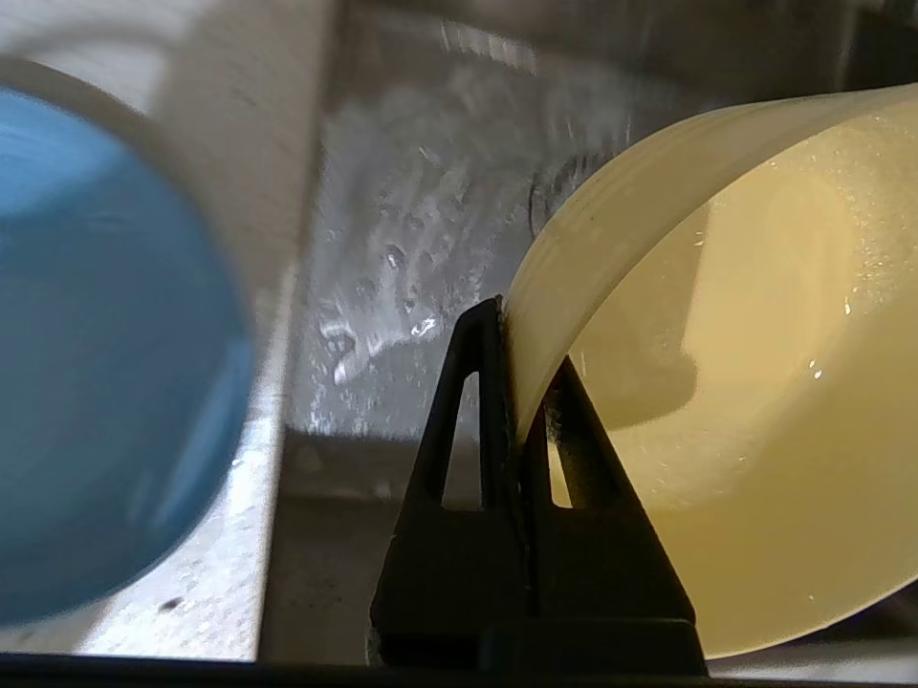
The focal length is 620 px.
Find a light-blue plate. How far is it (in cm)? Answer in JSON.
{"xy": [9, 345], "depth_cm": 23.9}
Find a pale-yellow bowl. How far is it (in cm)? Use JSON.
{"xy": [795, 363], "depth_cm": 16.7}
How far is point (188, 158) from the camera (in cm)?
24.7
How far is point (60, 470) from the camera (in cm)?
25.6
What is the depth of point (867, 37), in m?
0.37
